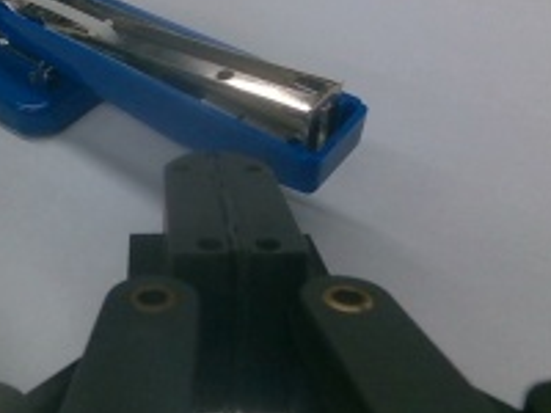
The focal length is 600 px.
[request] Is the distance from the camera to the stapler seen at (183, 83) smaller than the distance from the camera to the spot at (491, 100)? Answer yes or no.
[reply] Yes.
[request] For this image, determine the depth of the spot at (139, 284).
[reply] 7.0 cm or so.
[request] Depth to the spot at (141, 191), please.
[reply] About 16.3 cm.
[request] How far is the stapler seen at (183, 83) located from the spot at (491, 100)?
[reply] Looks like 10.4 cm.
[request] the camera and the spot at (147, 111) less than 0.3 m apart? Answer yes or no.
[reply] Yes.
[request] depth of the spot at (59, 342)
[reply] 13.2 cm, roughly.
